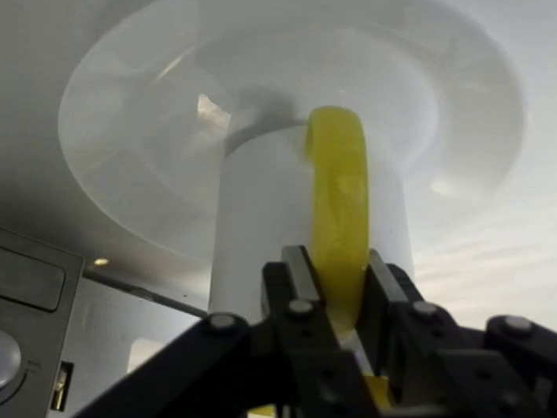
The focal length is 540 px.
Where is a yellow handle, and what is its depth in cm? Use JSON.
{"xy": [339, 187], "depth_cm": 15.9}
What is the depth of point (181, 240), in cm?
29.5
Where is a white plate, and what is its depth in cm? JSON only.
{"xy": [114, 132], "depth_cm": 22.6}
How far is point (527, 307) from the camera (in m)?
0.376
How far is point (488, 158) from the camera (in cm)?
22.5
